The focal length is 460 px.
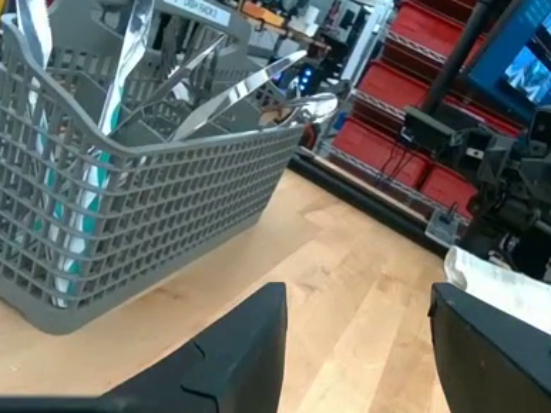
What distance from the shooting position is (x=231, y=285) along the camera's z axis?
16.23 inches

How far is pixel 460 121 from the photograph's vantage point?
4.028ft

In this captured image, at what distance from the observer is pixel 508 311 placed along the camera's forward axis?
1.782 ft

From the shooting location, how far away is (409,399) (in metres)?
0.368

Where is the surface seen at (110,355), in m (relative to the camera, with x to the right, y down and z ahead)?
(-0.101, 0.092, 0.291)

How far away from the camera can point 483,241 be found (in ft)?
2.250

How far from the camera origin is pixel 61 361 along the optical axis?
27.4cm

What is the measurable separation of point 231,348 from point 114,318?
274 millimetres

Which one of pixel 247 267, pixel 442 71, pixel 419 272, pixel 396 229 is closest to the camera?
pixel 247 267

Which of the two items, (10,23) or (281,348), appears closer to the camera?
(281,348)

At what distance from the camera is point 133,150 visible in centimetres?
24.1

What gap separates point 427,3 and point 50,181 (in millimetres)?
2570

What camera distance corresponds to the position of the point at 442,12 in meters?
2.372

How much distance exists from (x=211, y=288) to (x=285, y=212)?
9.19 inches

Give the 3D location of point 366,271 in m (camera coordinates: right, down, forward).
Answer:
(0.112, 0.080, 0.556)

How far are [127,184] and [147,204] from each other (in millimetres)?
30

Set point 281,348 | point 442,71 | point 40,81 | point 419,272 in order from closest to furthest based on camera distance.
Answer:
point 281,348, point 40,81, point 419,272, point 442,71

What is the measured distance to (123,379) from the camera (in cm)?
27.9

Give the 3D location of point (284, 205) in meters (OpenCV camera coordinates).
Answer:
(0.013, 0.000, 0.631)

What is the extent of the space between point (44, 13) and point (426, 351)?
414 millimetres

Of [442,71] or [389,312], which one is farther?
[442,71]

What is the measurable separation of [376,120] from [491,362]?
101.72 inches

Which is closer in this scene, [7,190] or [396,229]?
[7,190]
